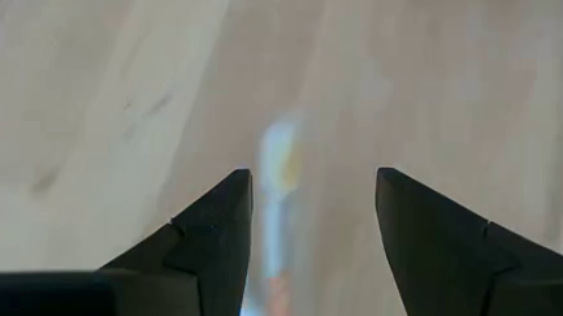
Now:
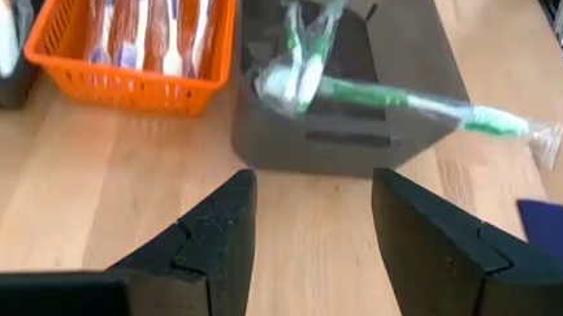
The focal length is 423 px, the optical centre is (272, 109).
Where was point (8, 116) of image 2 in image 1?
out of view
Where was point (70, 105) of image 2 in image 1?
out of view
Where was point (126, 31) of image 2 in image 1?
out of view
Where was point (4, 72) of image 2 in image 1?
out of view
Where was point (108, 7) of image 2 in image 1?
out of view
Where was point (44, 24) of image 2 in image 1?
out of view
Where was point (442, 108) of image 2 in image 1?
out of view
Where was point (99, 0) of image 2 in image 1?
out of view
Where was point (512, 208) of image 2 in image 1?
out of view
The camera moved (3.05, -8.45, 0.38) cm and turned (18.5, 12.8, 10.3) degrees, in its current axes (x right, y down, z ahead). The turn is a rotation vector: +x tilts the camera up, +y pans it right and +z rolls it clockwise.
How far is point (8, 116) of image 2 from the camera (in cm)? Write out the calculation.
Same point in image 1: out of view, so can't triangulate
Depth by eye ~ 26.3 cm
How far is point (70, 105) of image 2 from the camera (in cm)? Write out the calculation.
Same point in image 1: out of view, so can't triangulate
Depth by eye ~ 27.7 cm
